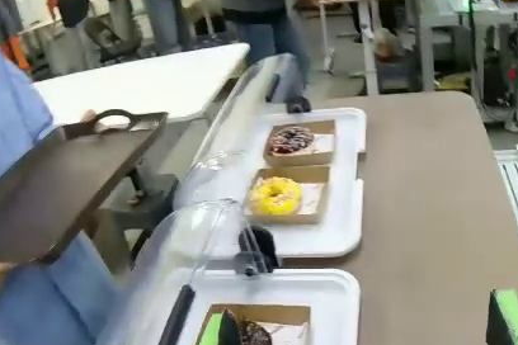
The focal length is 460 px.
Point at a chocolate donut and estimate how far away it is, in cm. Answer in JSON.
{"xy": [293, 138], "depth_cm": 92.3}
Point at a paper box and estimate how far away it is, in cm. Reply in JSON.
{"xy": [319, 154], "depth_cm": 88.0}
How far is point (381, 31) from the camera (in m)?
2.599
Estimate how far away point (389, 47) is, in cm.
259.1
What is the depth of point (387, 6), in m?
2.934
